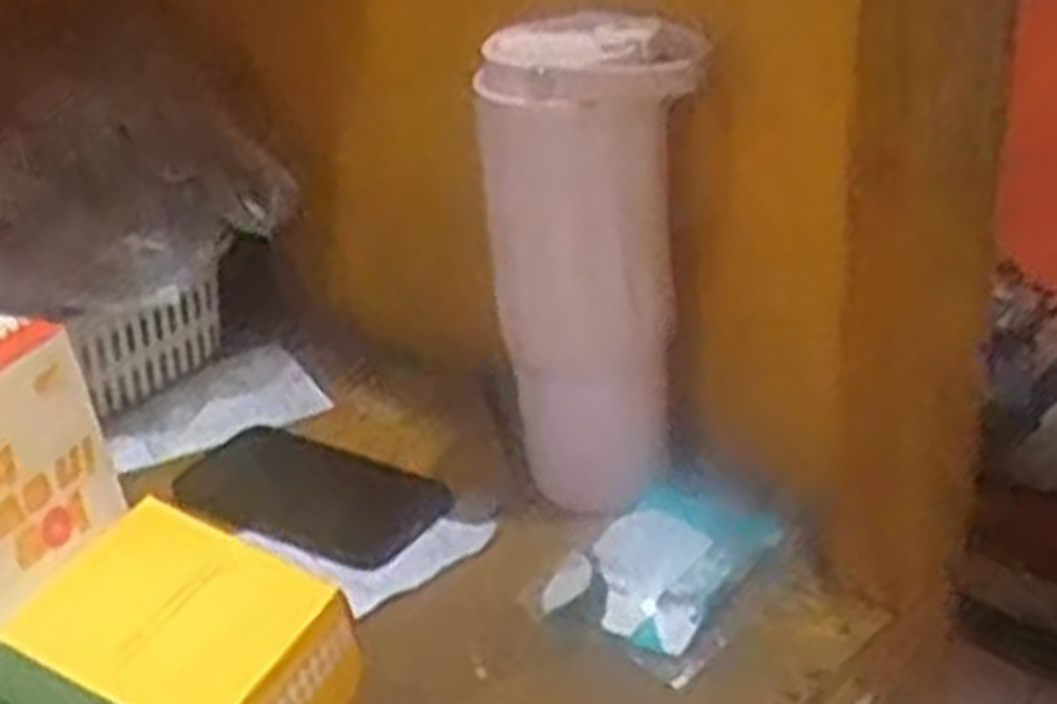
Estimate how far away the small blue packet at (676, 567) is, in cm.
67.7
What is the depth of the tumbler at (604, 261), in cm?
70.2
